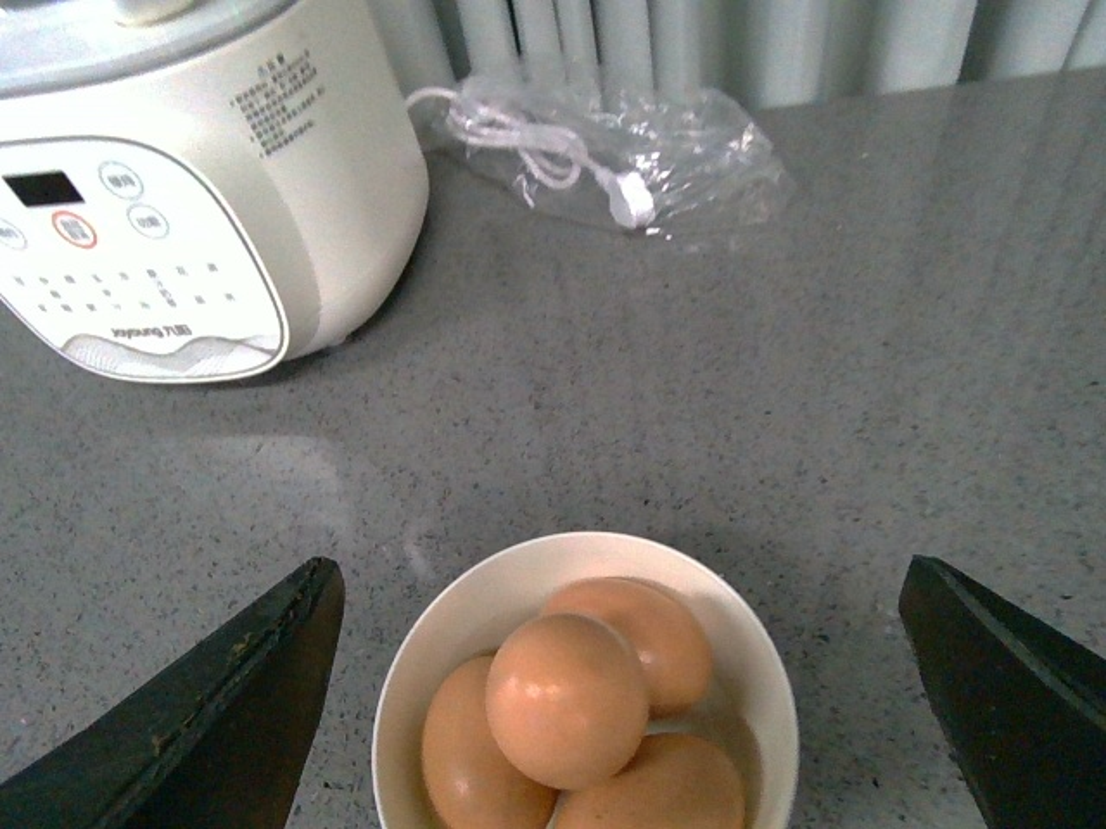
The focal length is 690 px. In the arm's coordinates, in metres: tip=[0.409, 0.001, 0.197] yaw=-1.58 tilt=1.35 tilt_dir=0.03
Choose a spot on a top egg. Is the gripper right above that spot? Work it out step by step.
Top egg: pixel (564, 696)
Spot straight below the gripper: (663, 815)
Offset right in the image ≈ -0.018 m
Offset up in the image ≈ 0.015 m
Image right, in the arm's axes = (cos(yaw), sin(yaw)) = (cos(-1.58), sin(-1.58)) = (-0.009, -1.000)
Image up, in the arm's axes = (-sin(yaw), cos(yaw)) = (1.000, -0.009)
Move = offset right × image right + offset up × image up = -0.018 × (-0.009, -1.000) + 0.015 × (1.000, -0.009) = (0.015, 0.018) m
Target = tip + move = (0.409, 0.001) + (0.015, 0.018) = (0.424, 0.019) m
Distance to move = √(0.015² + 0.018²) = 0.023 m
Lined up (within 0.02 m)? 0.023 ≥ 0.02, so no
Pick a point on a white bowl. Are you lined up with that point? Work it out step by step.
White bowl: pixel (451, 627)
Spot straight below the gripper: (663, 815)
Offset right in the image ≈ -0.061 m
Offset up in the image ≈ 0.057 m
Image right, in the arm's axes = (cos(yaw), sin(yaw)) = (cos(-1.58), sin(-1.58)) = (-0.009, -1.000)
Image up, in the arm's axes = (-sin(yaw), cos(yaw)) = (1.000, -0.009)
Move = offset right × image right + offset up × image up = -0.061 × (-0.009, -1.000) + 0.057 × (1.000, -0.009) = (0.058, 0.060) m
Target = tip + move = (0.409, 0.001) + (0.058, 0.060) = (0.467, 0.061) m
Distance to move = √(0.058² + 0.060²) = 0.083 m
Lined up (within 0.02 m)? 0.083 ≥ 0.02, so no
